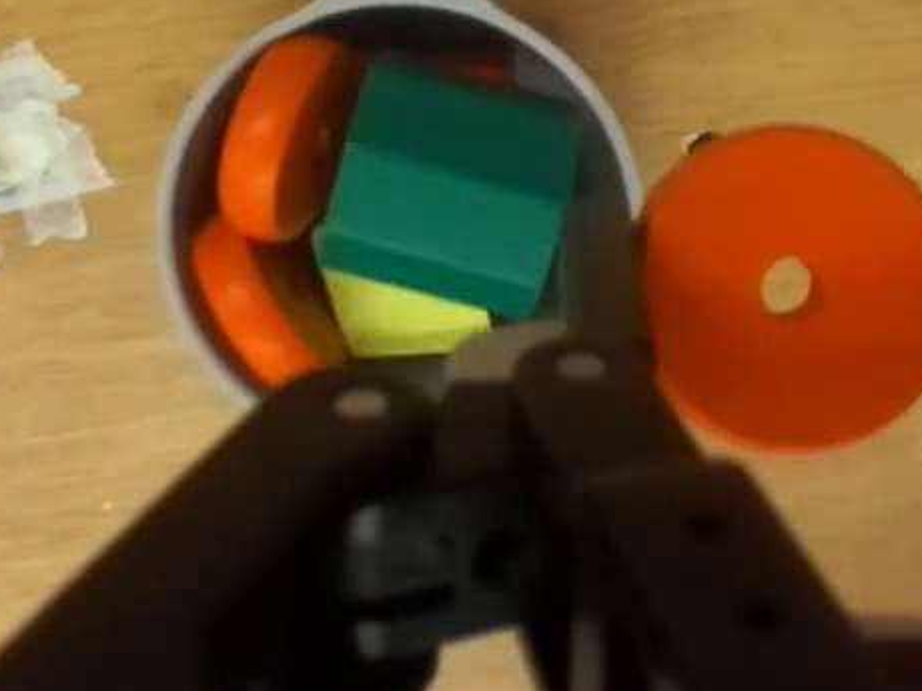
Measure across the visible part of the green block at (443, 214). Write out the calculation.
Physical span ≈ 3.7 cm
Edge pixels: (421, 294), (480, 86)
Span in the image = √((480 - 421)² + (294 - 86)²) = 216 px
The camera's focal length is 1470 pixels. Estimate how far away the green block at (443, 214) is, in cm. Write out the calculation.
Distance from the camera = focal length × physical span / span in the image = 1470 × 3.7 / 216 = 25.2 cm
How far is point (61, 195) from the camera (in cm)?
31.4
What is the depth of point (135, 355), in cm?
32.4
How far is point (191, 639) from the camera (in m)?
0.092
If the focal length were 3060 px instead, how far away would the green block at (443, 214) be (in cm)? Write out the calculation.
Distance from the camera = focal length × physical span / span in the image = 3060 × 3.7 / 216 = 52.4 cm
